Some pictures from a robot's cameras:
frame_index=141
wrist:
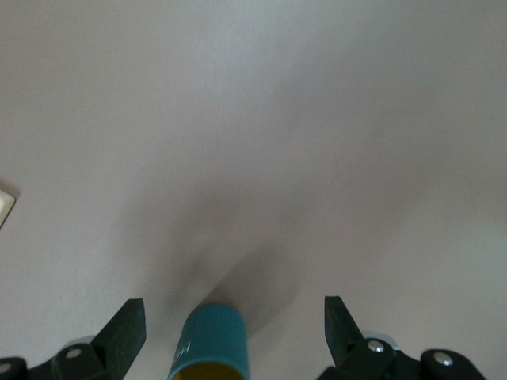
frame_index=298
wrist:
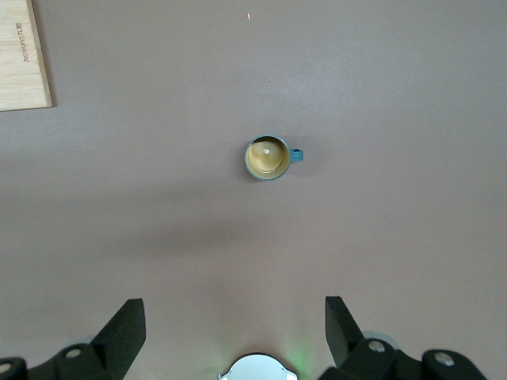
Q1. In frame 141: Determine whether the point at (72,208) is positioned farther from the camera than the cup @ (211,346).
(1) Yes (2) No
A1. 1

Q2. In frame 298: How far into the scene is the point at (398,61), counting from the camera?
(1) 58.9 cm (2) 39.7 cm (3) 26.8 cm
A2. 1

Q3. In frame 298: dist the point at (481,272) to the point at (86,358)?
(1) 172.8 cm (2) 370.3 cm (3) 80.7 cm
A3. 3

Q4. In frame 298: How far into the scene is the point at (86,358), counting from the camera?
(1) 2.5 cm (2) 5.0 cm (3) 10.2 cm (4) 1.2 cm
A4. 3

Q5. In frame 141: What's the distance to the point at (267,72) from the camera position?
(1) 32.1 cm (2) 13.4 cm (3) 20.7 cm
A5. 1

